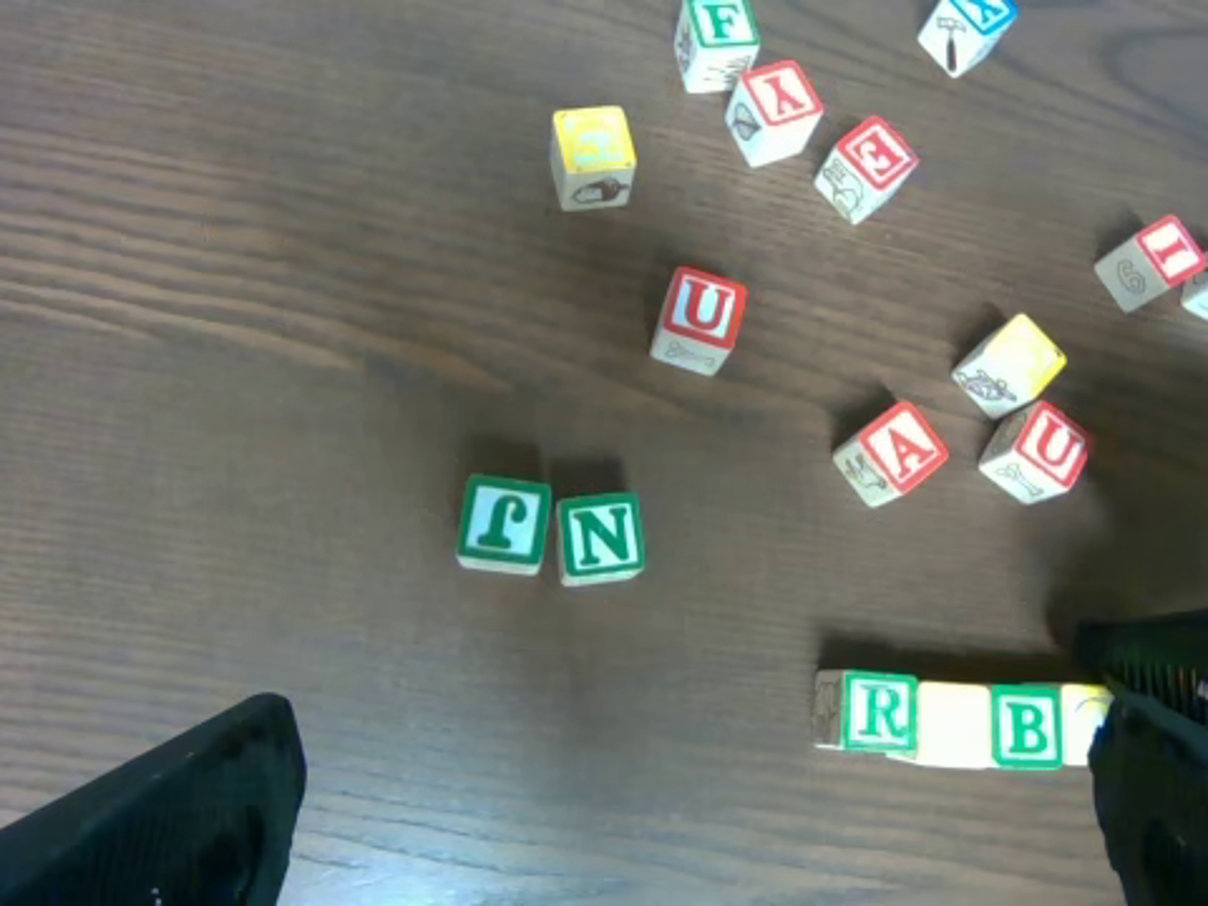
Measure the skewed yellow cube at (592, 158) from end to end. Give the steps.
Physical size ~ 4.0 cm
Edge pixels: (589, 110), (597, 208)
Size in the image = sqrt((597 - 589)**2 + (208 - 110)**2) = 98 px
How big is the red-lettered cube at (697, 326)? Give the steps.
Physical size ~ 3.9 cm
Edge pixels: (684, 366), (715, 275)
Size in the image = sqrt((715 - 684)**2 + (366 - 275)**2) = 96 px
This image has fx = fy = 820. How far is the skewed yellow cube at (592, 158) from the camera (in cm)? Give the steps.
Distance = focal length * physical size / size in the image = 820 * 4.0 / 98 = 33.5 cm
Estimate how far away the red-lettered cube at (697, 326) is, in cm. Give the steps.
Distance = focal length * physical size / size in the image = 820 * 3.9 / 96 = 33.3 cm
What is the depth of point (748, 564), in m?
0.338
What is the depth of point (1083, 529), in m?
0.374
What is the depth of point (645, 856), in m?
0.301
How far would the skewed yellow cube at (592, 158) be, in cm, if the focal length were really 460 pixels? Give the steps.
Distance = focal length * physical size / size in the image = 460 * 4.0 / 98 = 18.8 cm
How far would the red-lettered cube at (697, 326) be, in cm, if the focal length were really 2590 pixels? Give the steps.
Distance = focal length * physical size / size in the image = 2590 * 3.9 / 96 = 105.2 cm
